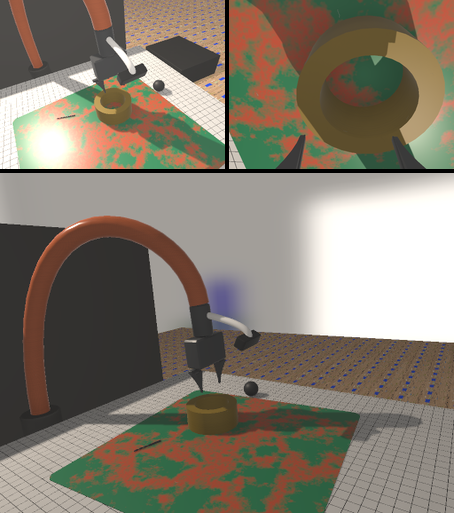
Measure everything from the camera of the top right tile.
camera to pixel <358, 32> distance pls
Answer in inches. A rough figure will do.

5 in

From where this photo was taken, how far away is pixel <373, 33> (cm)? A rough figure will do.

13 cm

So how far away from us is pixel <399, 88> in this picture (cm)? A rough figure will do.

20 cm

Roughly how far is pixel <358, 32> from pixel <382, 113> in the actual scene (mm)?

96 mm

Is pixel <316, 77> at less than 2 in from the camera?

no

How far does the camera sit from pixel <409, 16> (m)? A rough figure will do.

0.17 m

